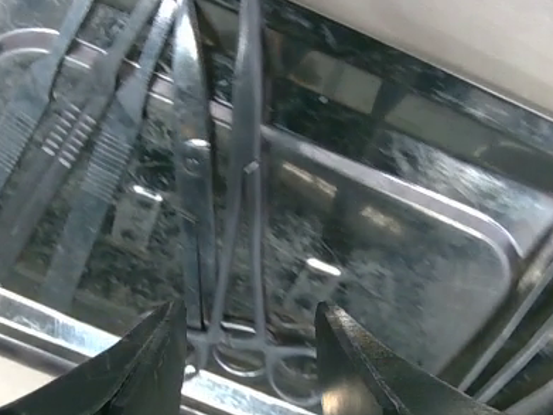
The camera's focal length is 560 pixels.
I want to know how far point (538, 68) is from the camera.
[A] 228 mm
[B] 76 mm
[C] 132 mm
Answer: [C] 132 mm
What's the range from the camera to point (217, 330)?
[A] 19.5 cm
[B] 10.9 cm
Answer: [A] 19.5 cm
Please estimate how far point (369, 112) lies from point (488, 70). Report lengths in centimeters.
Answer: 2.9 cm
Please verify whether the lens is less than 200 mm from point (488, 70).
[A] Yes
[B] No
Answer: [A] Yes
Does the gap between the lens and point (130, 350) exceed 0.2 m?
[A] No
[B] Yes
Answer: [A] No
